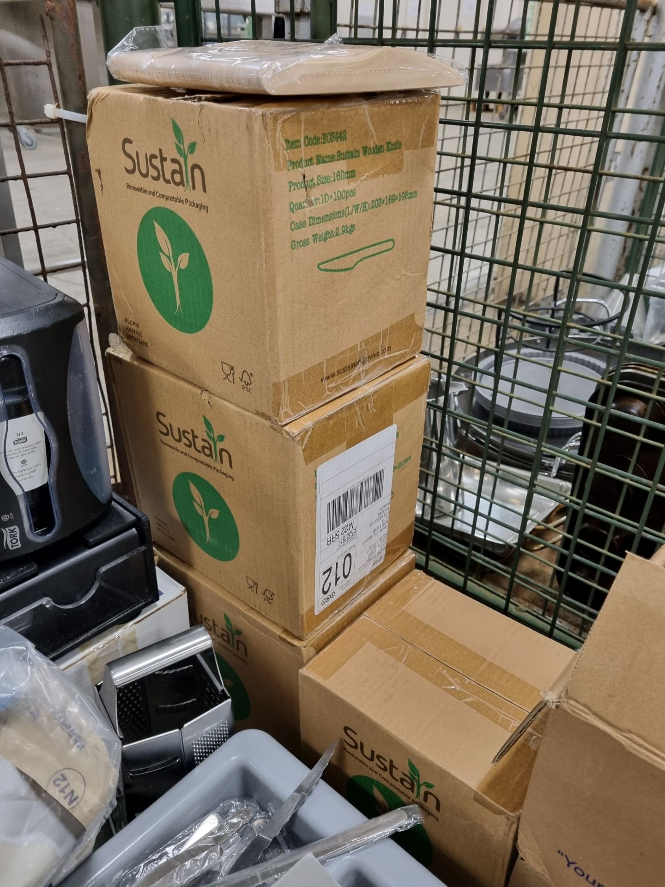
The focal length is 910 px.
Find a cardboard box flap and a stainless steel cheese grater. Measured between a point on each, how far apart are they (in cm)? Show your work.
Cardboard box flap: at (438, 709), depth ≈ 73.6 cm
Stainless steel cheese grater: at (165, 711), depth ≈ 74.9 cm
Offset across the image ≈ 22.5 cm
Depth offset = 74.9 − 73.6 = 1.3 cm
Total distance = √(offset across the image² + depth offset²) = √(22.5² + 1.3²) = 22.5 cm
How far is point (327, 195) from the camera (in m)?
0.634
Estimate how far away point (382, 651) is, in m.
0.791
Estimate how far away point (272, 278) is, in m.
0.623
